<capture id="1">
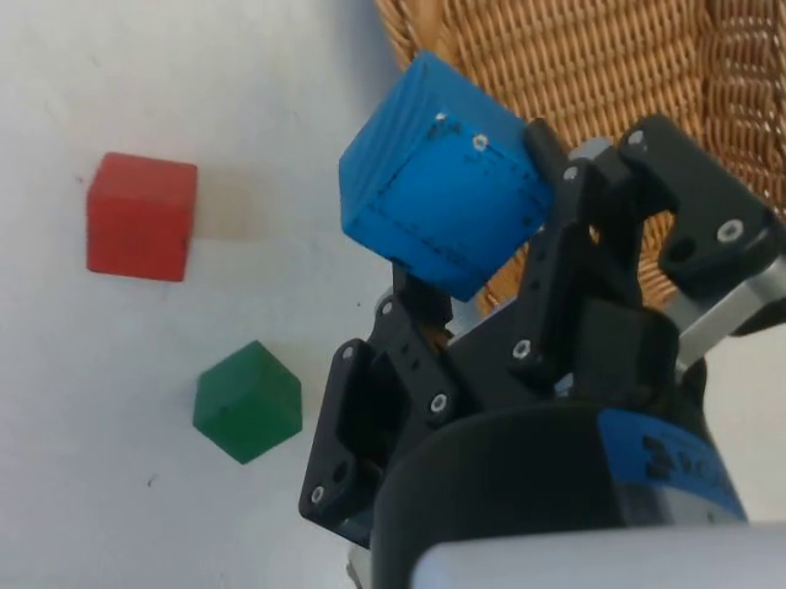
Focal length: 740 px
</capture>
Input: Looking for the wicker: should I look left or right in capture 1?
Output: right
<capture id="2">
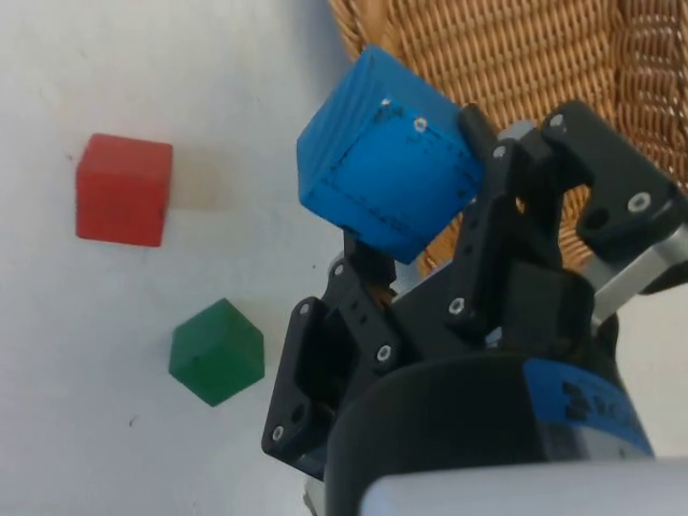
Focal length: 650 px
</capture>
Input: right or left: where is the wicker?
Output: right
